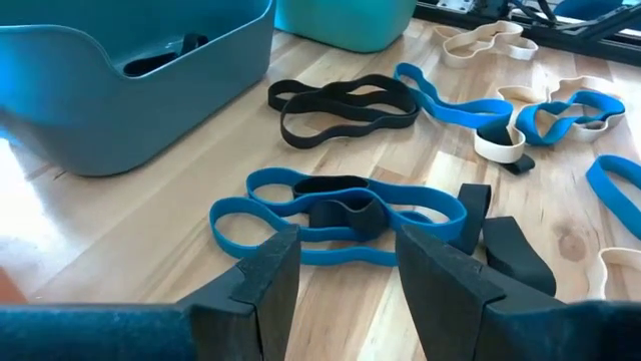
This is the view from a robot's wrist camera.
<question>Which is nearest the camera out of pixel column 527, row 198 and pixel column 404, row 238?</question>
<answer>Pixel column 404, row 238.</answer>
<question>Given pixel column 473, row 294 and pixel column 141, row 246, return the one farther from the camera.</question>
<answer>Pixel column 141, row 246.</answer>
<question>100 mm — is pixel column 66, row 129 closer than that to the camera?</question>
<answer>No.</answer>
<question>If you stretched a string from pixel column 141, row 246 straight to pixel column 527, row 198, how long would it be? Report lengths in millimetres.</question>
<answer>288 mm.</answer>
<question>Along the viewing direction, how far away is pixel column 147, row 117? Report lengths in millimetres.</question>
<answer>236 mm.</answer>
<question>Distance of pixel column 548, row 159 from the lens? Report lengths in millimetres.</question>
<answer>297 mm.</answer>
